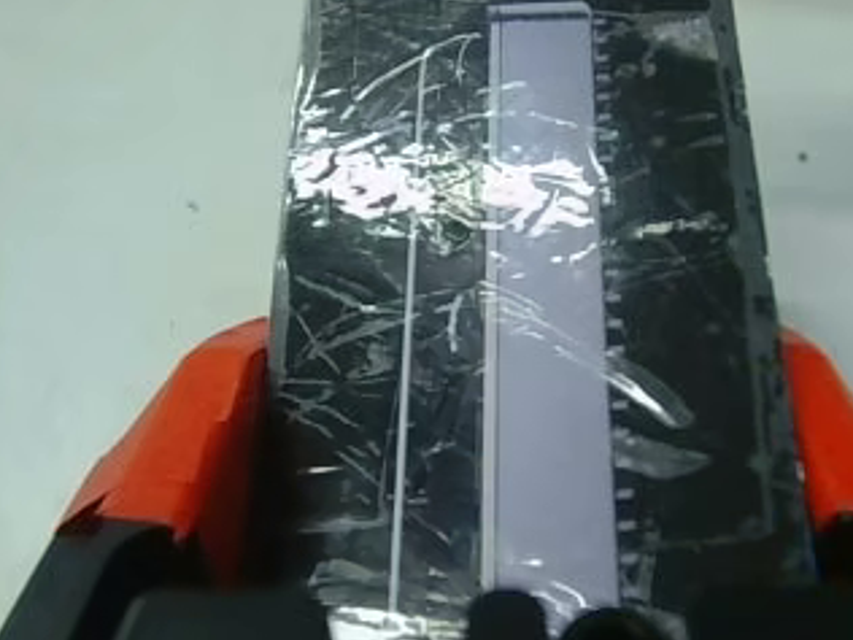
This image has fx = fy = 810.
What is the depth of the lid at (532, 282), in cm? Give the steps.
True span ~ 6.6 cm
Opposite edges: (274, 321), (763, 249)
Span in the image = sqrt((763 - 274)**2 + (321 - 249)**2) = 494 px
Distance = focal length * true span / span in the image = 810 * 6.6 / 494 = 10.8 cm
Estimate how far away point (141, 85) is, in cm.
20.1
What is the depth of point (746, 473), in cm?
9.3
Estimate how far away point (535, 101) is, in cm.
11.9
